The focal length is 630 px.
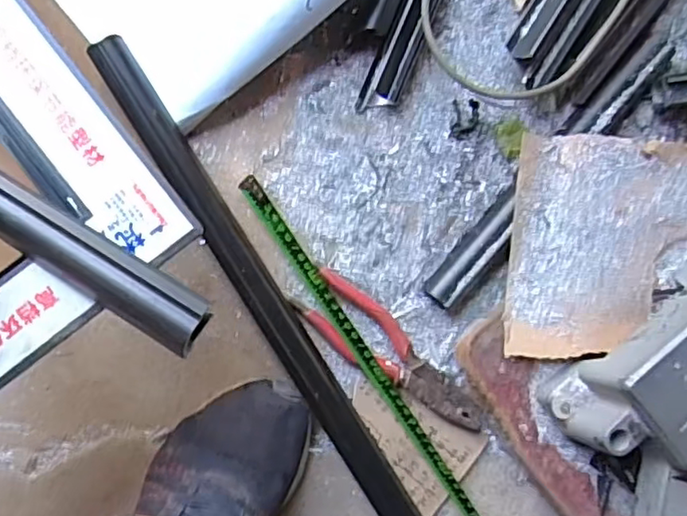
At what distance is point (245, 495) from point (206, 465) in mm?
38

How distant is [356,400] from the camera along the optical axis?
0.55 meters

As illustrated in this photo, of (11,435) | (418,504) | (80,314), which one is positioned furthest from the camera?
(418,504)

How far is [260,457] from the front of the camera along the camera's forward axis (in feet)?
1.61

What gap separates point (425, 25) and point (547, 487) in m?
0.40

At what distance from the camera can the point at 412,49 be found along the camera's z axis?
552 millimetres

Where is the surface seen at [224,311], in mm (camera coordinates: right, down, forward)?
(-103, 47, 537)

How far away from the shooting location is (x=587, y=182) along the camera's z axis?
0.56m

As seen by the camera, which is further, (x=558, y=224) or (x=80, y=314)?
(x=558, y=224)

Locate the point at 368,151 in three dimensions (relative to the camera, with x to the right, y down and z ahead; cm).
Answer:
(2.1, -9.2, 55.8)

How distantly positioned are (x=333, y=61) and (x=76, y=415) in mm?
375

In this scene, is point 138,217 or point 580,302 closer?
point 138,217

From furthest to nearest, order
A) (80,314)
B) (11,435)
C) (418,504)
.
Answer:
1. (418,504)
2. (11,435)
3. (80,314)

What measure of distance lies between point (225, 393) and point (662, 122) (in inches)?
17.96

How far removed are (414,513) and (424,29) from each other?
417mm

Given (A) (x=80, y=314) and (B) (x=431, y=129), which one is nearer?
(A) (x=80, y=314)

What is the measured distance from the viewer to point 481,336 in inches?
21.33

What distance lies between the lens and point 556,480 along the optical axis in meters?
0.55

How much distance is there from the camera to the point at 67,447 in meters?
0.52

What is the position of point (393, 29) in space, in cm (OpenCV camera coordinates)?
(4.0, -19.0, 54.3)

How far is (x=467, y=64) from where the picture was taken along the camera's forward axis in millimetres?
574

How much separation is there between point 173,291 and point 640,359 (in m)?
0.37

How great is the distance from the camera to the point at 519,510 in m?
0.58
